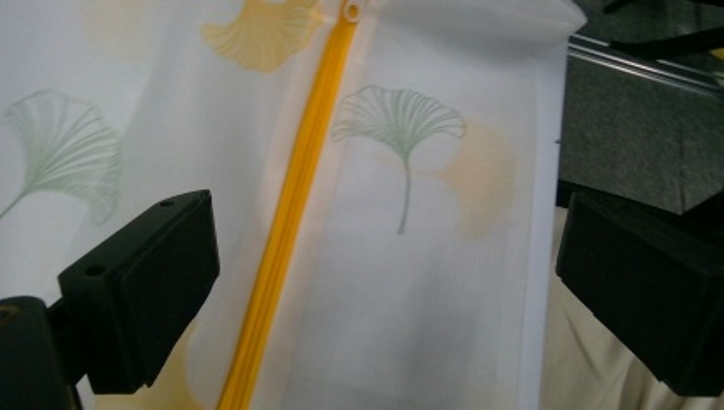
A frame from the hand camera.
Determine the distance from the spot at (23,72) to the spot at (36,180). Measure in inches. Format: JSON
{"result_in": 2}
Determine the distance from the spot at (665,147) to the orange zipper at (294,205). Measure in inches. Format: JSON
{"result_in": 44}
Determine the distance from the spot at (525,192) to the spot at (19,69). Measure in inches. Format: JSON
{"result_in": 9}
